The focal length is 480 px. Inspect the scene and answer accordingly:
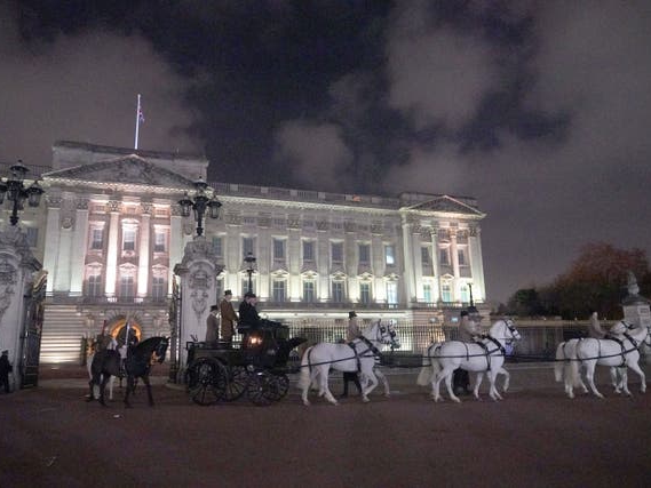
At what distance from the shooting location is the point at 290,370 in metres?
10.1

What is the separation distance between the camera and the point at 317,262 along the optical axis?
45587mm

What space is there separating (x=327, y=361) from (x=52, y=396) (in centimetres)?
696

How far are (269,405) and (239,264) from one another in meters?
33.6

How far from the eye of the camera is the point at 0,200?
13.6 m

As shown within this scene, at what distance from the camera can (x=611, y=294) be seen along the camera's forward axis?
159ft

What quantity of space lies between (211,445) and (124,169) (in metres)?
37.4

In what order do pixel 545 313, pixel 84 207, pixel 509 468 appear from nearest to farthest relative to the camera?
pixel 509 468
pixel 84 207
pixel 545 313

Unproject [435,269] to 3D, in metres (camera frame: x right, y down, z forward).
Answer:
(10.90, 2.51, 48.33)

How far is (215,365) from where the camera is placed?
32.1 feet

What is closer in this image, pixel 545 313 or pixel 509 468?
pixel 509 468

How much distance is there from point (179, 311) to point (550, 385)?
1062cm

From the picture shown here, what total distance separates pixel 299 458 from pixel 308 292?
39.6 m

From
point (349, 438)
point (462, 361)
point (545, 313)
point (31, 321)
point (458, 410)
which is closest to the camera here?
point (349, 438)

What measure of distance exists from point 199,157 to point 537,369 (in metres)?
31.9

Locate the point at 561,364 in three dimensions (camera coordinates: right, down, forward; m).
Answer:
(5.63, 2.87, 11.69)

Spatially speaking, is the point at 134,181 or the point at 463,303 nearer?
the point at 134,181

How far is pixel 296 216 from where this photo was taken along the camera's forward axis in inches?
1808

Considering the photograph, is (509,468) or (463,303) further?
(463,303)

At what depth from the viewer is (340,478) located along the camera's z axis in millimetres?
4679

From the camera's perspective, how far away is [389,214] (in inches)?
1936

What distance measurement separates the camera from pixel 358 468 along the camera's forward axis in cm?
501

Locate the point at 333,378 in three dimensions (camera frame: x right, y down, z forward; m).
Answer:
(0.28, 4.74, 17.02)
